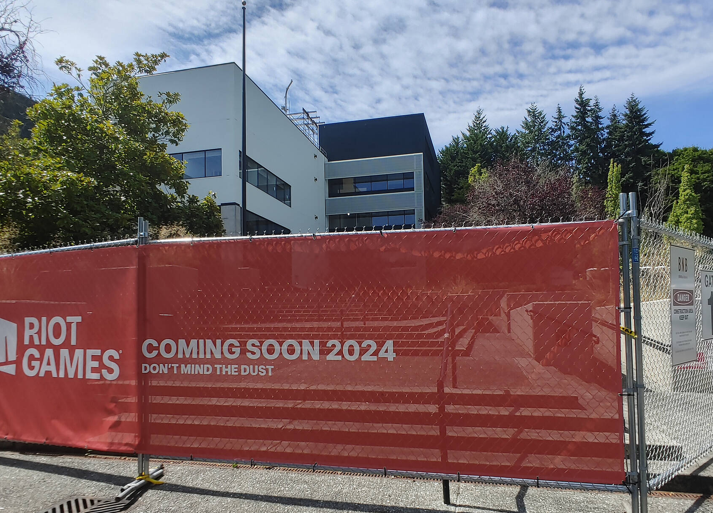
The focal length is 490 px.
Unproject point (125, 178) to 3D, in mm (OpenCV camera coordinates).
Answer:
(-5347, -1802, 11334)

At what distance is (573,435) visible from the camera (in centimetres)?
346

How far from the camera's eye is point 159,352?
4243mm

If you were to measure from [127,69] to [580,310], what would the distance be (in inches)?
507

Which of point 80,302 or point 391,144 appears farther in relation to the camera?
point 391,144

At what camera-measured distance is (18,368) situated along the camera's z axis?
477cm

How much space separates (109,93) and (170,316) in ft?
34.3

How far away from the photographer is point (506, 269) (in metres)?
3.60

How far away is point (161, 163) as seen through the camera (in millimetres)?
12511

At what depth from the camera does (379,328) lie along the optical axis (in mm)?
3787

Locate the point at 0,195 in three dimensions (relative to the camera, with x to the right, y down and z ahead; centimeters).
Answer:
(-648, -111, 887)

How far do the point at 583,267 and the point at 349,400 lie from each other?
198 cm

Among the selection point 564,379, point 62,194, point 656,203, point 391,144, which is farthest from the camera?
point 391,144

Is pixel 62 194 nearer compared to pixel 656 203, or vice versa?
pixel 62 194

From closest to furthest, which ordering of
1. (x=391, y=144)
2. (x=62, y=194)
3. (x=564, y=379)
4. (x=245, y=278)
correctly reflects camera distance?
1. (x=564, y=379)
2. (x=245, y=278)
3. (x=62, y=194)
4. (x=391, y=144)

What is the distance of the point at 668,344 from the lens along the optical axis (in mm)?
6183

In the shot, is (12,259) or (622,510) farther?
(12,259)

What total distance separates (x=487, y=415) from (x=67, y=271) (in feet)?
13.0

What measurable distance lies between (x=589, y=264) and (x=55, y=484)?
497 cm

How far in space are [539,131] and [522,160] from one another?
2750 cm

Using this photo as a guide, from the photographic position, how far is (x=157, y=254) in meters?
4.33

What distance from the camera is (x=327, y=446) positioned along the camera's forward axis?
384 centimetres

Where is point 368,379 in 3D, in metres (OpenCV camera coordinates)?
(0.09, 0.94, 3.78)
